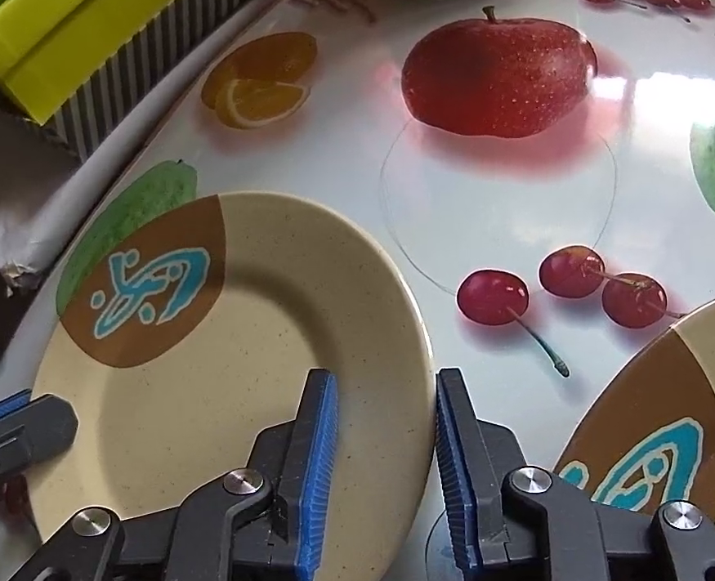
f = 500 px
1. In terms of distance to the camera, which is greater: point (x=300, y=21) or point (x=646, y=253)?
Point (x=300, y=21)
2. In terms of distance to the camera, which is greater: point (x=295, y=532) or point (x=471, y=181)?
Point (x=471, y=181)
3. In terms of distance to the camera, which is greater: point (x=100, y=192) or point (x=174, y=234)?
Point (x=100, y=192)
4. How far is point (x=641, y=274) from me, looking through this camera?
5.1in
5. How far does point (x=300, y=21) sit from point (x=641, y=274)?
8.7in
